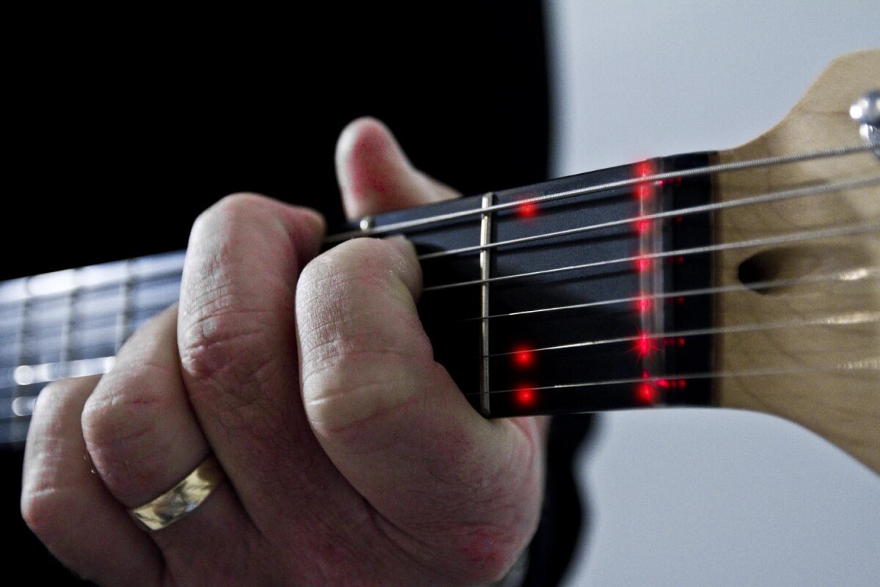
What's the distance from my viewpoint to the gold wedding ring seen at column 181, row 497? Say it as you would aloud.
twenty-two centimetres
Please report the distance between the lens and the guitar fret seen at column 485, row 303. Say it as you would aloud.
twenty-two centimetres
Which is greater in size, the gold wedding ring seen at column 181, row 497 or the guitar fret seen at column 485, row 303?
the guitar fret
